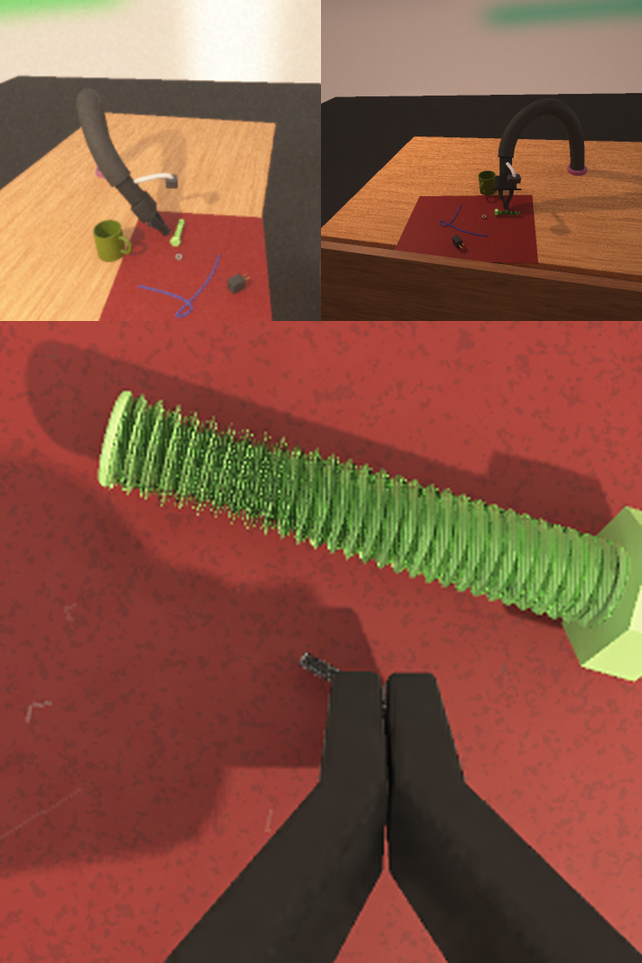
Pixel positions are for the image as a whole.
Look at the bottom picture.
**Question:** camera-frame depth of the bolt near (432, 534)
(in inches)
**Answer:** ~5.3 inches

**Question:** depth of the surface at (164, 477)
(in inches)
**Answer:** ~5.1 inches

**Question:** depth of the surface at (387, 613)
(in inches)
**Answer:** ~6.1 inches

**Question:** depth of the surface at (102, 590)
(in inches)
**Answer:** ~5.8 inches

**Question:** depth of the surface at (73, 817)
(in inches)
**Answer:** ~5.8 inches

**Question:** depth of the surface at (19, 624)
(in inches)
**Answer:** ~5.7 inches

